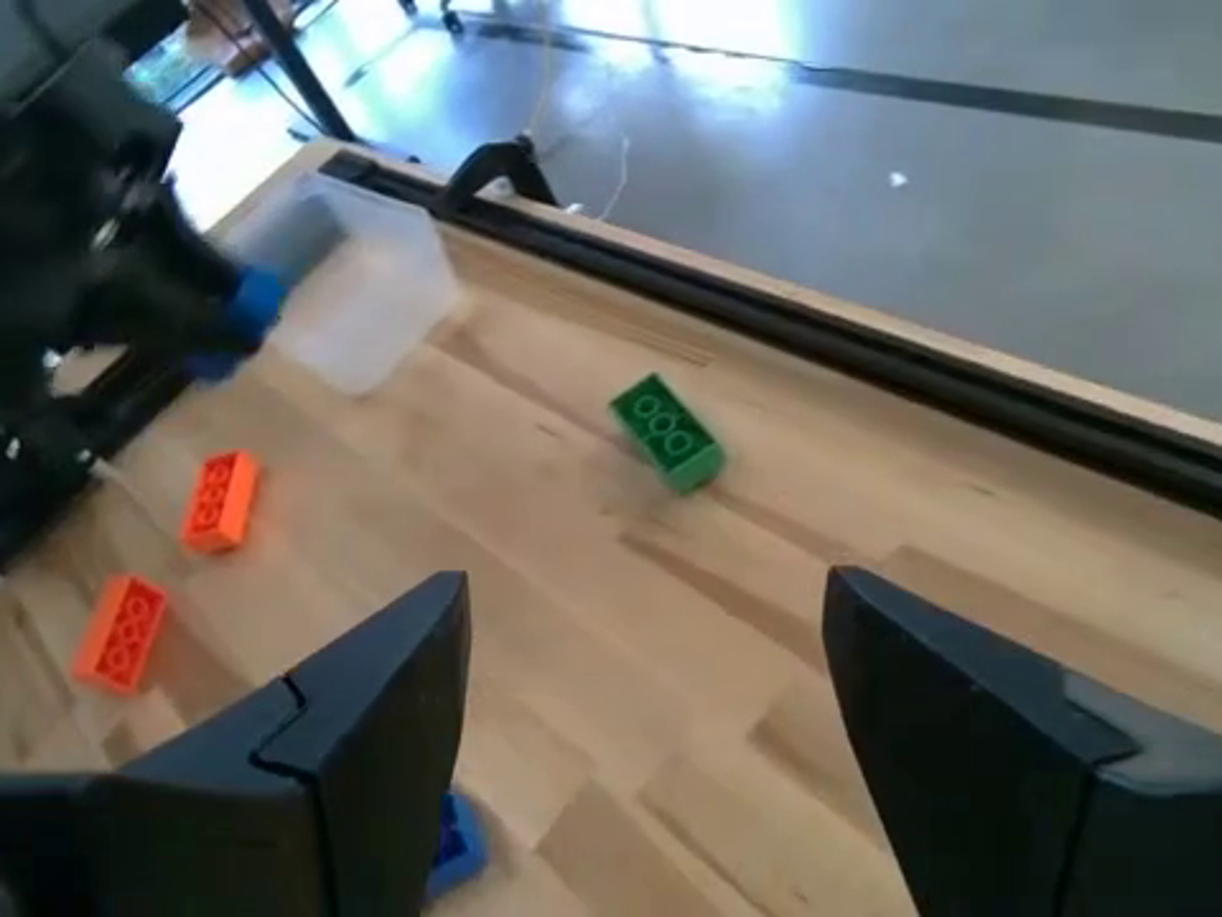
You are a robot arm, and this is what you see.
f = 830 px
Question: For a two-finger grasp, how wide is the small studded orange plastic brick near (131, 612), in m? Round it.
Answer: It's about 0.04 m across.

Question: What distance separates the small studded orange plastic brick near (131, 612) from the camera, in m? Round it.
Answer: Depth: 0.50 m.

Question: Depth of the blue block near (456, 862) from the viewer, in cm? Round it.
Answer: The blue block near (456, 862) sits about 34 cm away.

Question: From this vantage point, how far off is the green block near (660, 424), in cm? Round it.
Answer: 44 cm, roughly.

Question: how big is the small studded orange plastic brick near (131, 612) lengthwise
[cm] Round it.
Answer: 7 cm.

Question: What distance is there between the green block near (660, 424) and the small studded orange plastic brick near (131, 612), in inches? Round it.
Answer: They're about 13 in apart.

